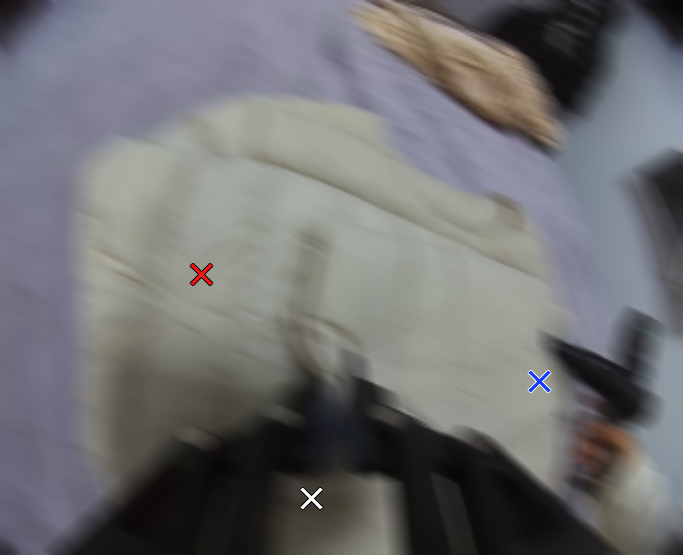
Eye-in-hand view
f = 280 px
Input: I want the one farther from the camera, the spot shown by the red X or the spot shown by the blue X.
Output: spot shown by the blue X
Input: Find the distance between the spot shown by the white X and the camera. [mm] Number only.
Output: 96
